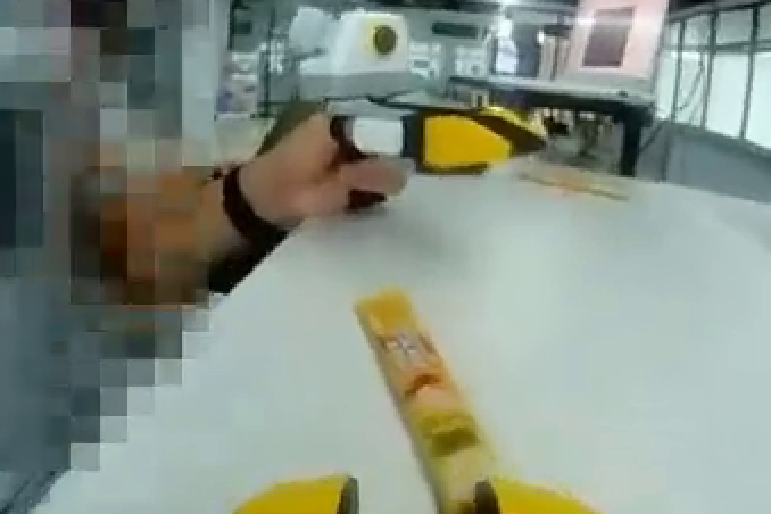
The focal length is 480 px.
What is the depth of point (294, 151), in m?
0.348
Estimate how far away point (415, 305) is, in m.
0.246
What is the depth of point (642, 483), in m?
0.133
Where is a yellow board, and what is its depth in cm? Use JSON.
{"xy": [456, 456], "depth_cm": 13.7}
